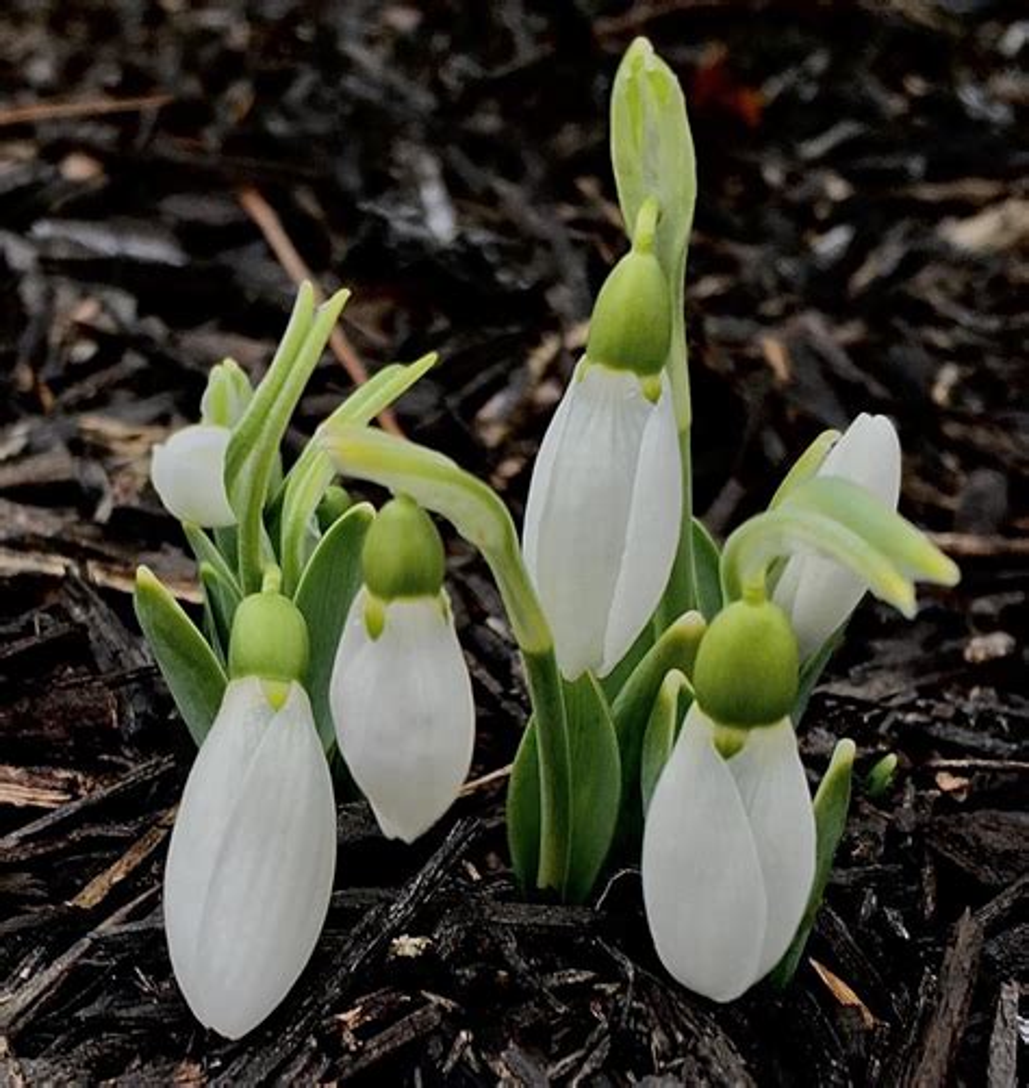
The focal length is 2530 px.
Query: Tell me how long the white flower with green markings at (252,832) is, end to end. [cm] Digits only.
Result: 3.0
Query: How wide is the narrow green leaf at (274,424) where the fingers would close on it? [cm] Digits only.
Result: 0.3
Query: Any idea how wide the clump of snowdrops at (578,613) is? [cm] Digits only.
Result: 5.7
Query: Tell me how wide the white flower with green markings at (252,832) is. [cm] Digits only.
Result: 1.1
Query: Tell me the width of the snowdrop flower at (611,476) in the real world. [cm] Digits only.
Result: 1.0
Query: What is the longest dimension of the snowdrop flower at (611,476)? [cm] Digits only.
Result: 3.2
